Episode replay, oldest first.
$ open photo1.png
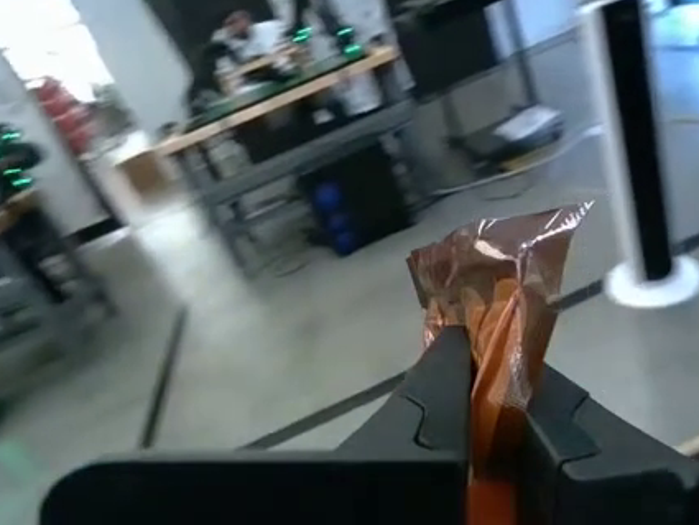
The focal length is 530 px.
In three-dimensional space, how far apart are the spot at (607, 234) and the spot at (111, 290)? It comes to 3.15 metres.
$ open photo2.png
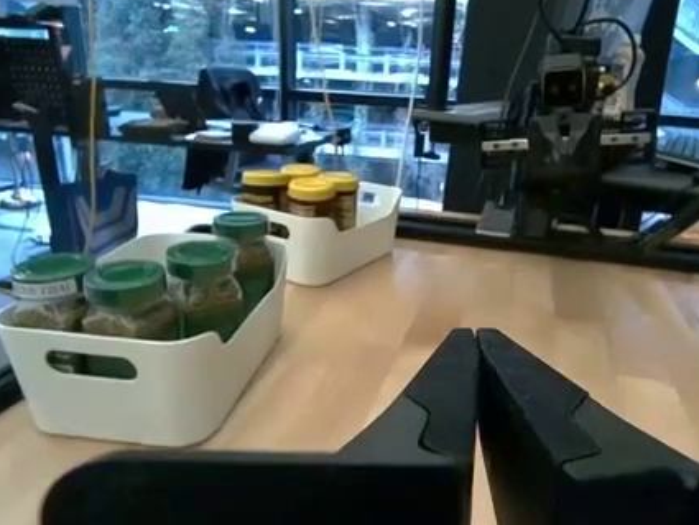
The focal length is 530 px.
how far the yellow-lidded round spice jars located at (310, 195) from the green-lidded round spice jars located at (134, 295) 0.28 metres or so.
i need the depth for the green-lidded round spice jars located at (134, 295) Roughly 0.33 metres.
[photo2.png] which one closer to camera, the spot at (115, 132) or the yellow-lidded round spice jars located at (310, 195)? Pretty sure it's the yellow-lidded round spice jars located at (310, 195).
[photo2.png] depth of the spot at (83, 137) Approximately 2.24 metres.
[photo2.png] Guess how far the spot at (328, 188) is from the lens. Looks like 0.58 metres.
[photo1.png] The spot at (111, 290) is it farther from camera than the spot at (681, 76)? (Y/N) Y.
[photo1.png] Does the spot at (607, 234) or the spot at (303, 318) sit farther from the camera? Probably the spot at (303, 318).
